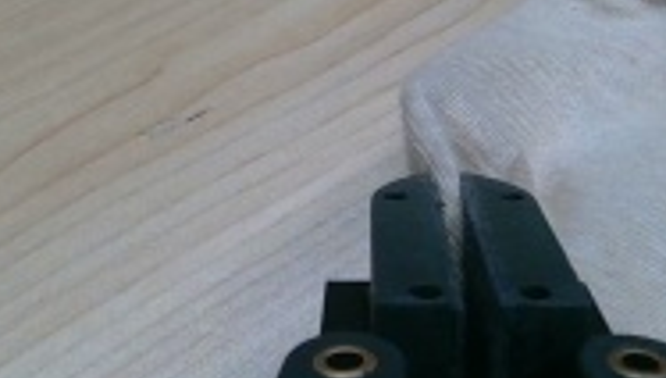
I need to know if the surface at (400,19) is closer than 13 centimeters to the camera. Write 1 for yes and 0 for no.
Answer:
0
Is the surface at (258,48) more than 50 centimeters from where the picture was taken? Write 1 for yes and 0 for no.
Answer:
0
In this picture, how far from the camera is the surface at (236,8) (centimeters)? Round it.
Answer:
24 centimeters
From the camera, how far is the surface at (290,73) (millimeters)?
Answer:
219 millimeters
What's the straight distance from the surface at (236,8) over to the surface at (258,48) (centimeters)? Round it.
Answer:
2 centimeters
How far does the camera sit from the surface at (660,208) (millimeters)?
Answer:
116 millimeters
